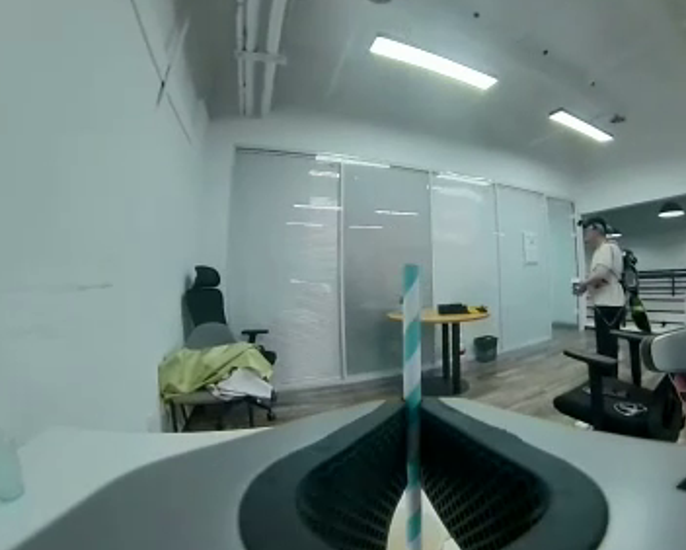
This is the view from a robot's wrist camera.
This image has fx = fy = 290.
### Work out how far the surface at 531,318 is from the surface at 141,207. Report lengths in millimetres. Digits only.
4181

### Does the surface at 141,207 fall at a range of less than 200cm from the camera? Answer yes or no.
yes

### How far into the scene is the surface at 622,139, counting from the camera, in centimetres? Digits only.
292.7

